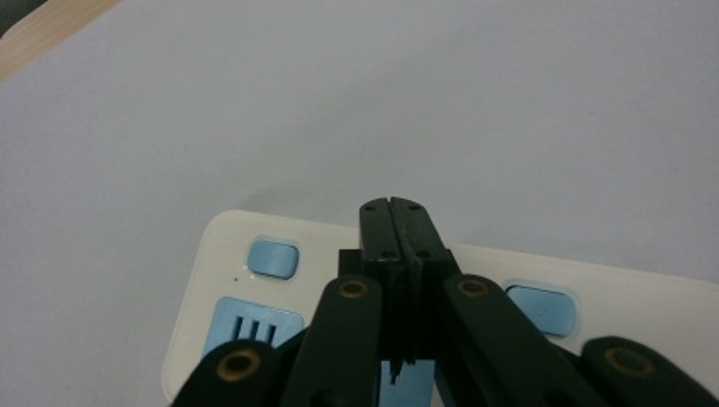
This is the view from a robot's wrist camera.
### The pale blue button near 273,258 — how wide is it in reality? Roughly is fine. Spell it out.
One centimetre

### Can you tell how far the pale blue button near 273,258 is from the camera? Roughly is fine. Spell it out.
Thirteen centimetres

